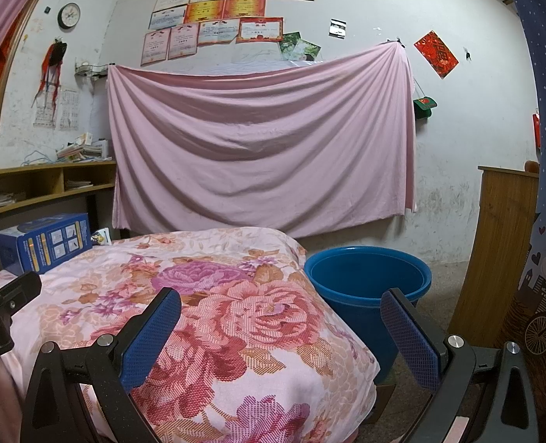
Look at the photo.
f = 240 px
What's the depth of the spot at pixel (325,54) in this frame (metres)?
1.110 metres
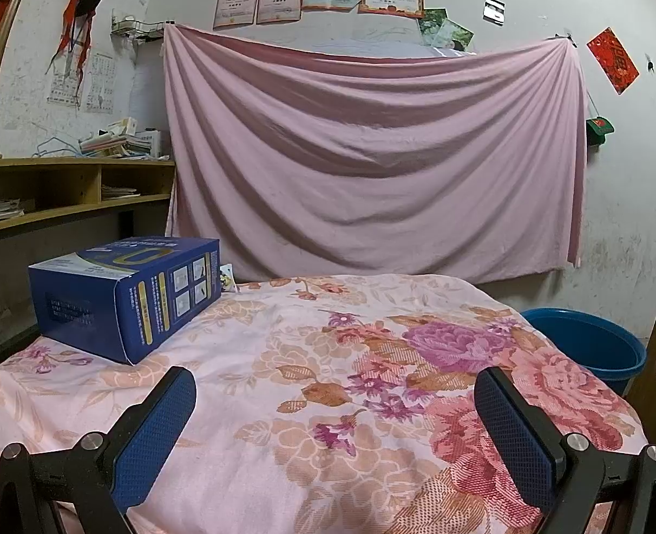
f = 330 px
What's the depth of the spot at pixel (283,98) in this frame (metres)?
1.137 metres
